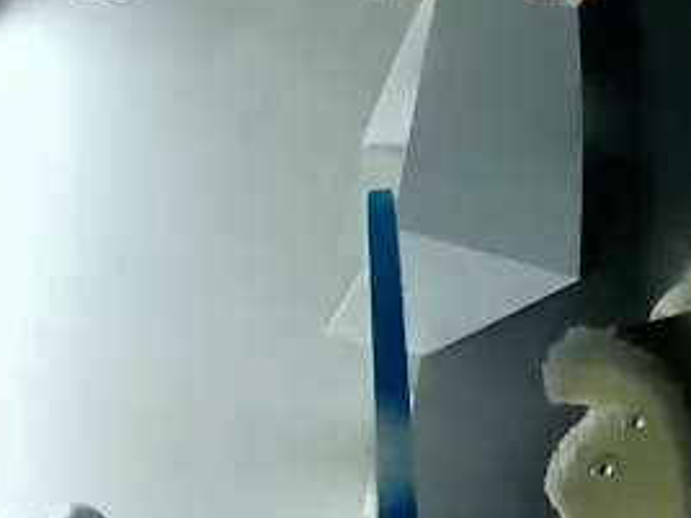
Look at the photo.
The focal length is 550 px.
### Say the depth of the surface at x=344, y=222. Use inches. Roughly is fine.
Depth: 64 inches.

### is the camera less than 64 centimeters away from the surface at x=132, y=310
no

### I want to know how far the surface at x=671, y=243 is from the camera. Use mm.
It's 268 millimeters away.

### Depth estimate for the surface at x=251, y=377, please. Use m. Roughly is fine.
That's 1.53 meters.

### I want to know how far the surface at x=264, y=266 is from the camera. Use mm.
Maybe 1584 millimeters.

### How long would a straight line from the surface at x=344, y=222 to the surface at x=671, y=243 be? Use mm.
It's about 1371 millimeters.

